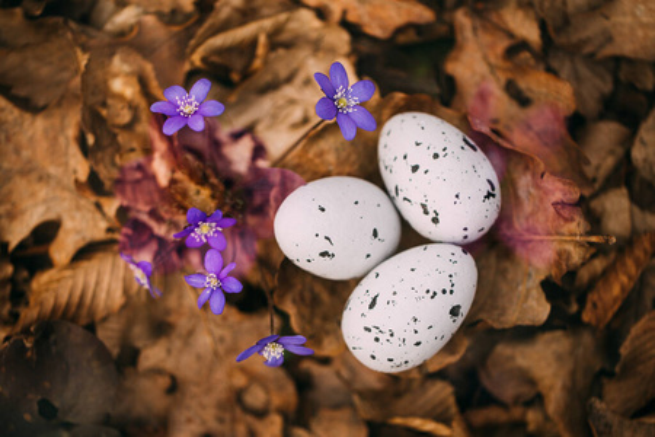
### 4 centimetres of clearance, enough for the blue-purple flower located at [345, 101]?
Yes.

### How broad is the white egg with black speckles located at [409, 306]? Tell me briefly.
Probably around 3.2 centimetres.

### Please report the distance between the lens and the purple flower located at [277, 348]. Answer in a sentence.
I'd say 22.6 centimetres.

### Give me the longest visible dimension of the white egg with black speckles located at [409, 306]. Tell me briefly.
Approximately 4.8 centimetres.

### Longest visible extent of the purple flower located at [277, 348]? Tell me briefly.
About 2.4 centimetres.

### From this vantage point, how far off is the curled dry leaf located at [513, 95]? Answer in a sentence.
I'd estimate 25.1 centimetres.

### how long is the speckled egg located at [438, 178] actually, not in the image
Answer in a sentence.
I'd say 4.7 centimetres.

